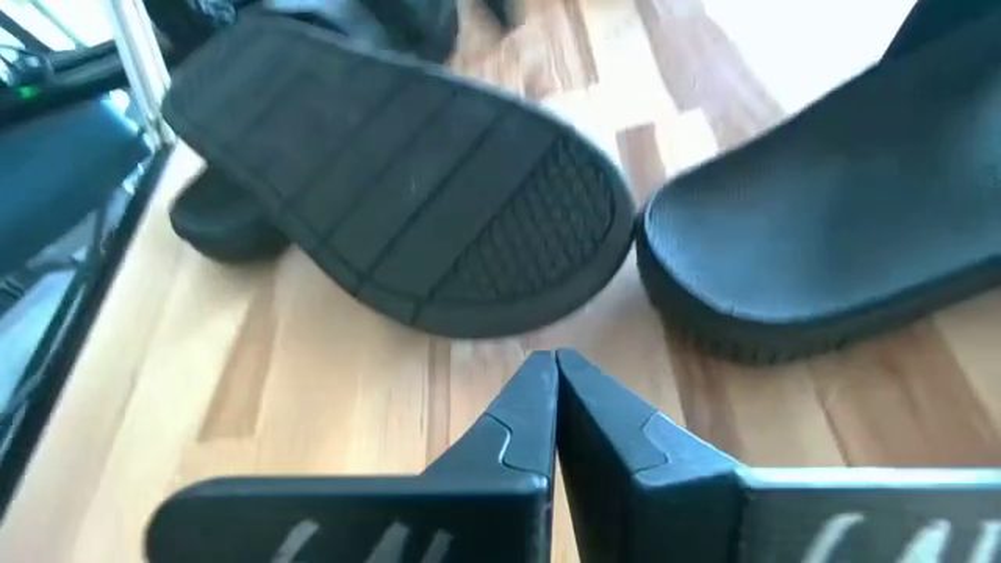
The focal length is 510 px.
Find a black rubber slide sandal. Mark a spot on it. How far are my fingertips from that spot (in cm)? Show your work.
Where the fingertips would meet: pixel (558, 368), depth ≈ 10.9 cm
Black rubber slide sandal: pixel (446, 197), depth ≈ 18.9 cm
Forward = object depth − fingertip depth = 18.9 − 10.9 = 8.0 cm
Right of the fingertips ≈ -3.4 cm
Down from the fingertips ≈ -5.0 cm
Distance = √(forward² + right² + down²) = √(8.0² + (-3.4)² + (-5.0)²) = 10.0 cm
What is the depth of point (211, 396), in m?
0.24
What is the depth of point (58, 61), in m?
0.48
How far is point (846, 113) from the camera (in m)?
0.20
